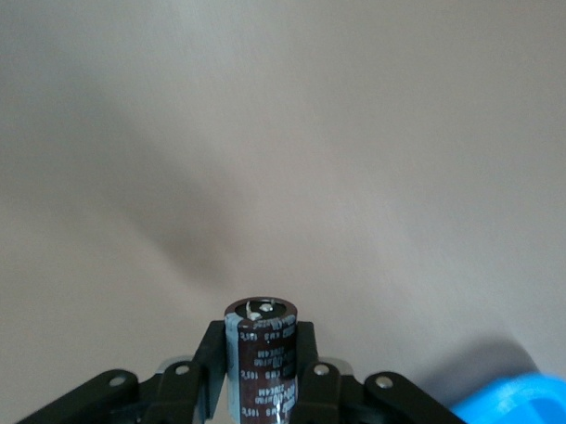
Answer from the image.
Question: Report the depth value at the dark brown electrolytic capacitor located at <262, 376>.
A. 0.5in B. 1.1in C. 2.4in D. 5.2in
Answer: D. 5.2in

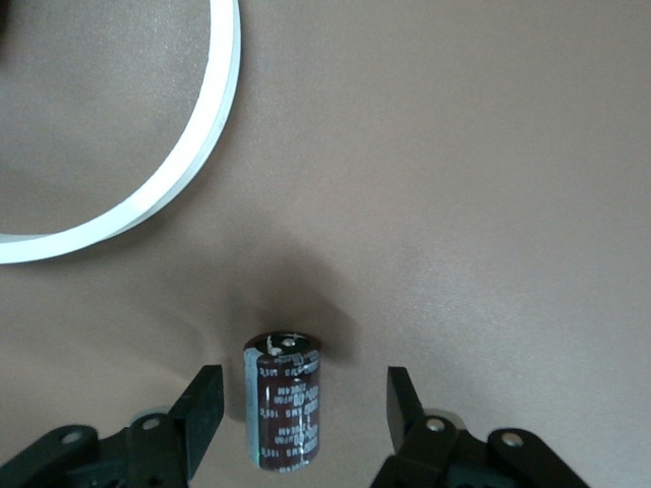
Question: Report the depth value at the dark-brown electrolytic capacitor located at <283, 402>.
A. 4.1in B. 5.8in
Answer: B. 5.8in

